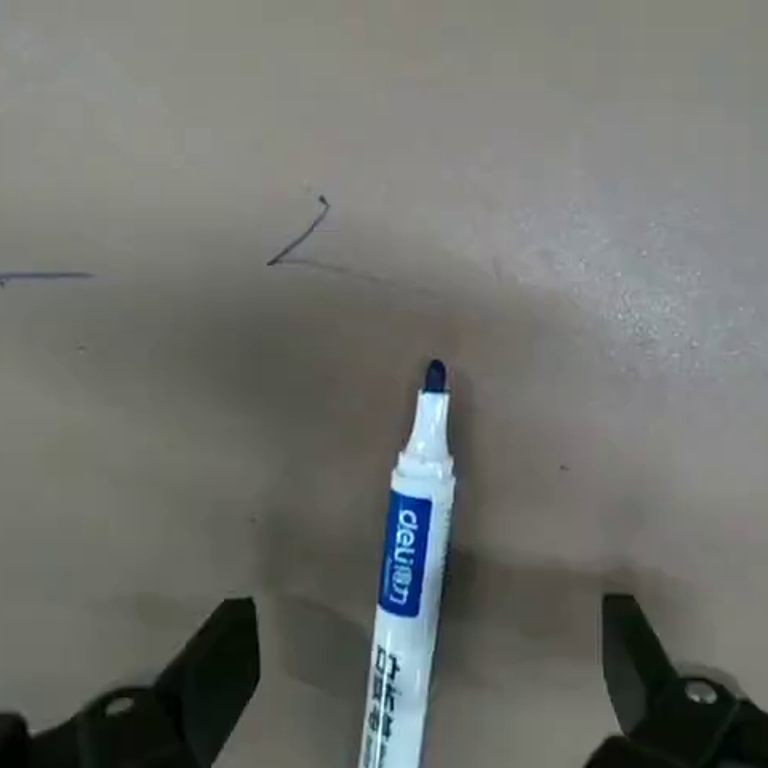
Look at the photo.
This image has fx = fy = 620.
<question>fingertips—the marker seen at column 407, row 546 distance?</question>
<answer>26mm</answer>
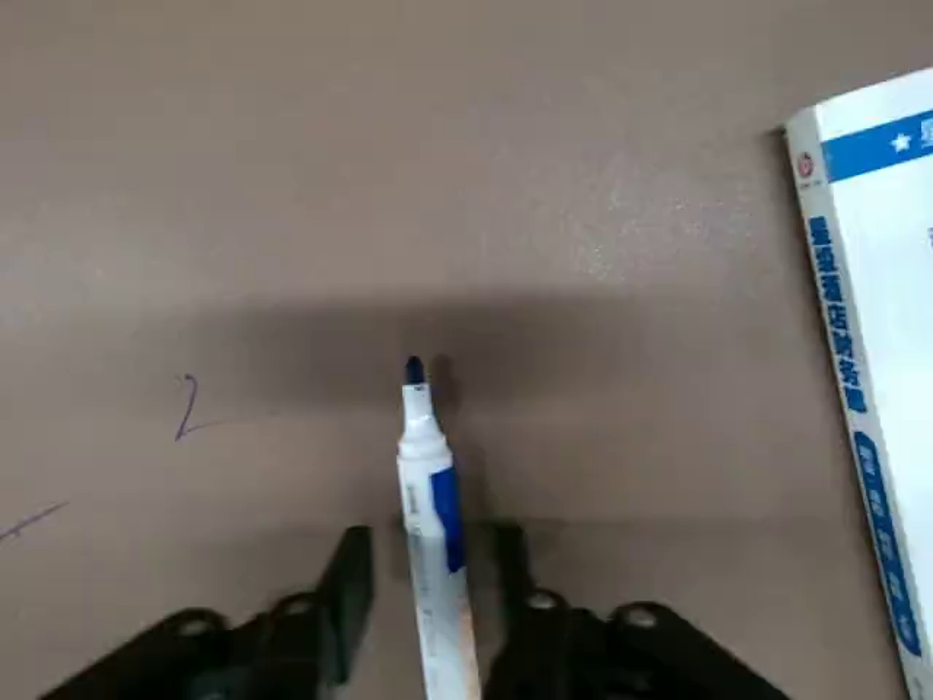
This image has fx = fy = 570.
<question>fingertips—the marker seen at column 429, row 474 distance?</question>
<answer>28mm</answer>
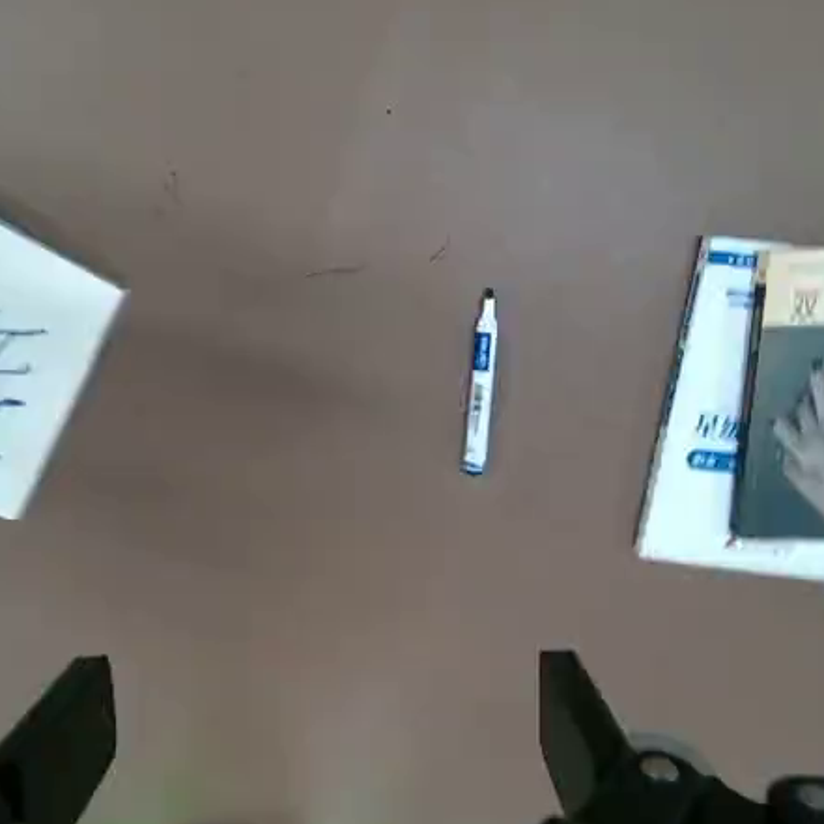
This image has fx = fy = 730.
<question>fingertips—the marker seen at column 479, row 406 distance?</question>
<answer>380mm</answer>
